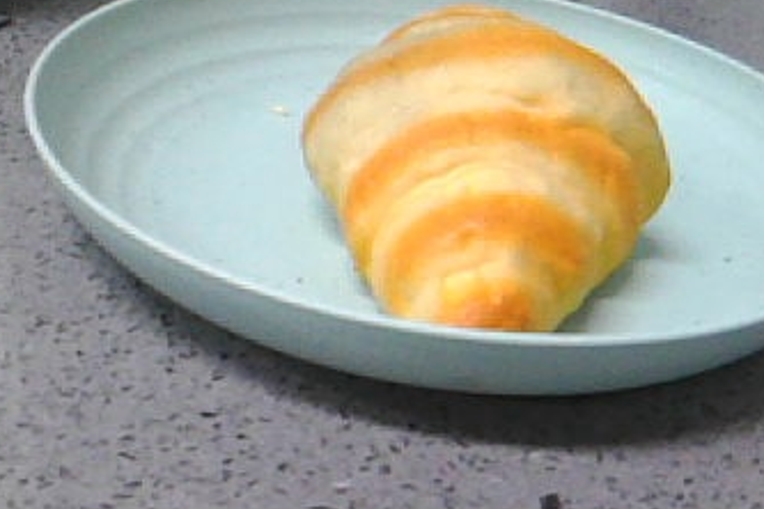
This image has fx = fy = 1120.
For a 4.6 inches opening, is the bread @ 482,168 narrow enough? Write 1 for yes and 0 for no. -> 1
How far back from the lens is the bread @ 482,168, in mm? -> 230 millimetres
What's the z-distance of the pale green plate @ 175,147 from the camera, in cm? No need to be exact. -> 29 centimetres
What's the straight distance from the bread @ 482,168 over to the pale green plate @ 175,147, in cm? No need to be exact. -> 10 centimetres
